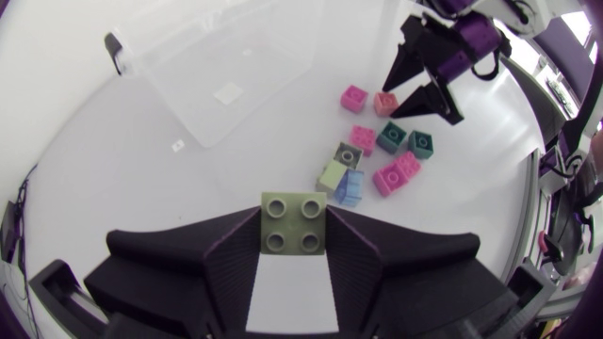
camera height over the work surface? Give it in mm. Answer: 236 mm
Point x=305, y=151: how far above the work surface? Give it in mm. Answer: 0 mm
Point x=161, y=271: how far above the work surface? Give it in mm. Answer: 189 mm
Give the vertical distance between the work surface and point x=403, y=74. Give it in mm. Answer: 54 mm
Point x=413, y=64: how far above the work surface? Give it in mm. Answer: 72 mm
